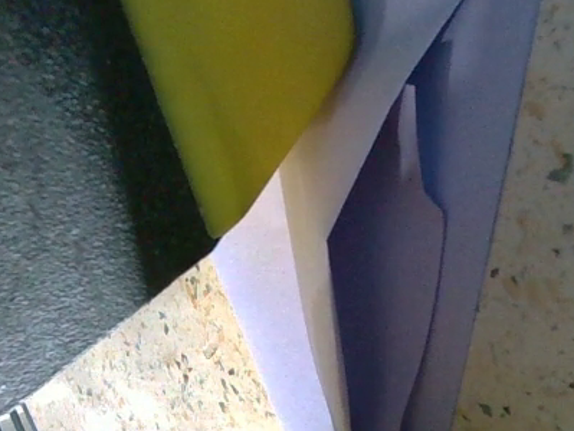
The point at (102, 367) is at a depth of 170mm.
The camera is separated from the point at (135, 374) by 153mm.
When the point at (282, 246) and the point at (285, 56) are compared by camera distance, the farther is the point at (282, 246).
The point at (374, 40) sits 81mm from the camera.
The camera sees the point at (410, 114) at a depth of 78mm.
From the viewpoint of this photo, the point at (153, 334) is 144mm away.
